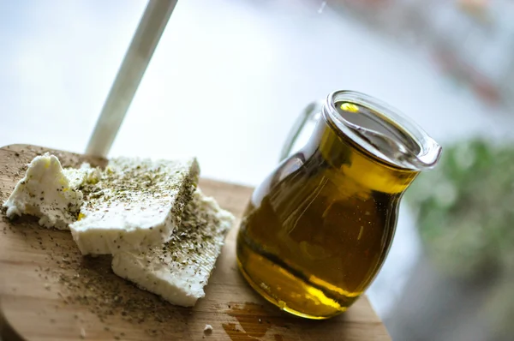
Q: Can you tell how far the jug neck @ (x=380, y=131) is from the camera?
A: 38.1 cm.
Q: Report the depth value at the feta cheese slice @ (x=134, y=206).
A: 36.0 cm.
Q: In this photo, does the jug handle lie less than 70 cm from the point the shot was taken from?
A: Yes.
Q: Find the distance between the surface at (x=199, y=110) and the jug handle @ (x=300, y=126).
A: 11.6 cm.
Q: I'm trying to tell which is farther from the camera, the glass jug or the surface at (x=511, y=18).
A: The surface at (x=511, y=18).
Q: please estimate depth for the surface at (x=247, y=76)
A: 51.8 cm.
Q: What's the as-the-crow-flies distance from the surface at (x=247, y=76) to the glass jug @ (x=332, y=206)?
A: 18.7 cm.
